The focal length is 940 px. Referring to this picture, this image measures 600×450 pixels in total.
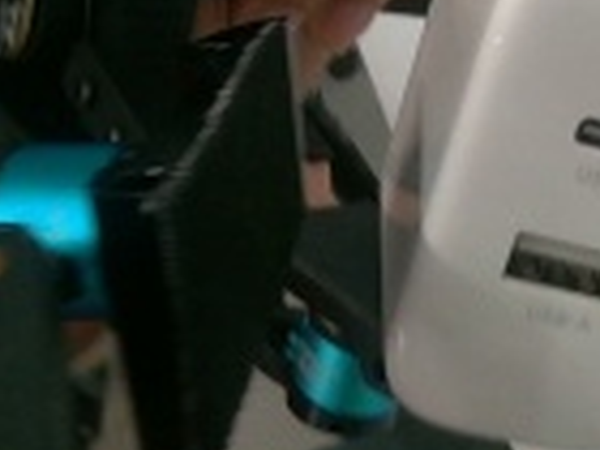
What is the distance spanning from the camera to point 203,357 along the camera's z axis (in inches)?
3.17

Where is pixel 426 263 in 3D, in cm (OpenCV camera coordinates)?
(1.4, 0.4, 10.1)

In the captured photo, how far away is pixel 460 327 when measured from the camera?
103mm

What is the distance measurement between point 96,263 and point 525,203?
42 millimetres

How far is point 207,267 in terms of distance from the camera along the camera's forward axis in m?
0.081

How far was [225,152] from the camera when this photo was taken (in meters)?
0.085

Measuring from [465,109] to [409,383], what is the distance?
3.3 centimetres

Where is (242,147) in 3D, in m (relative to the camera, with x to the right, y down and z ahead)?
(-0.005, -0.007, 0.088)

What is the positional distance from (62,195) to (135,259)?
1.3 centimetres

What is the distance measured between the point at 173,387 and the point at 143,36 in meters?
0.090

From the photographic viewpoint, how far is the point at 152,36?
157 millimetres

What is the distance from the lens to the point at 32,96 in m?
0.161

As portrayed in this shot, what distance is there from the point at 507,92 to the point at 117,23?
0.270ft

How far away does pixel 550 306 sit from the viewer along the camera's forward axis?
0.099 m

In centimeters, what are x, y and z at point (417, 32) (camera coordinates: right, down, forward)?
(5.2, -8.5, 40.7)

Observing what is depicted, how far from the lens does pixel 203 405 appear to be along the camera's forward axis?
3.19 inches

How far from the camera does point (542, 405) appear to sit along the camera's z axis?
0.338 feet
